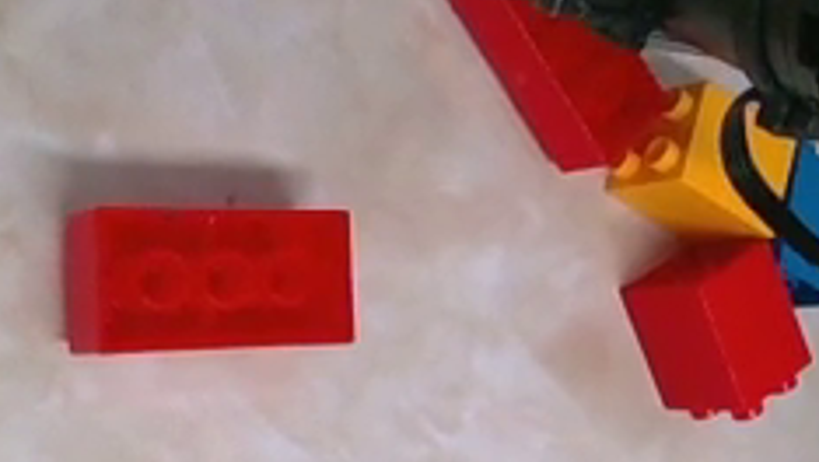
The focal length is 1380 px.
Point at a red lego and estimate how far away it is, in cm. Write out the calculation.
Pixel: (162, 281)
Edge pixels: (64, 280), (351, 280)
Span in the image = 351 − 64 = 287 px
Real span ≈ 6.7 cm
Distance from the camera = focal length × real span ÷ span in the image = 1380 × 6.7 ÷ 287 = 32.2 cm
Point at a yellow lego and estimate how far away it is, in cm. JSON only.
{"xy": [673, 180], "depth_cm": 37.8}
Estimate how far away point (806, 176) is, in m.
0.40
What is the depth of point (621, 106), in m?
0.38
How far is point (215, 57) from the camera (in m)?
0.34
